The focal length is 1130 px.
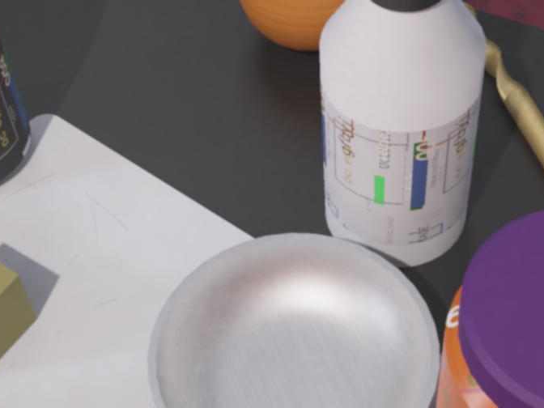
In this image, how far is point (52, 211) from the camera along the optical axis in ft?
1.57

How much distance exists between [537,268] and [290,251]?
0.508 feet

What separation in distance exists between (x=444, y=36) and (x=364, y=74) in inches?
1.15

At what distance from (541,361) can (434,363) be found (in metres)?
0.12

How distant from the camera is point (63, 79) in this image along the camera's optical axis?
528mm

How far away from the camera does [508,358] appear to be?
274 millimetres

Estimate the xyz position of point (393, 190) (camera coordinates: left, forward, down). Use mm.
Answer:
(-44, 413, -5)

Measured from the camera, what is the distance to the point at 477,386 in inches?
11.36

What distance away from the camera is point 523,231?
0.30m

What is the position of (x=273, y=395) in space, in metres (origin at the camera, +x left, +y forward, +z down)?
(0.000, 0.414, 0.070)

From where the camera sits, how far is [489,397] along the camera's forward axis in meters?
0.28

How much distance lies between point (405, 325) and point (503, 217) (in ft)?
0.26

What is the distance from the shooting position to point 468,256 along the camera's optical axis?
453 millimetres

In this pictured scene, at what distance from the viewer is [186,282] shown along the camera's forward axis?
41.9 centimetres

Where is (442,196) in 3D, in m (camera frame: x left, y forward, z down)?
(-0.064, 0.422, -0.003)

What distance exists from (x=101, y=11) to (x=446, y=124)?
0.23 metres

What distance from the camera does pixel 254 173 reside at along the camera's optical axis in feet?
1.59
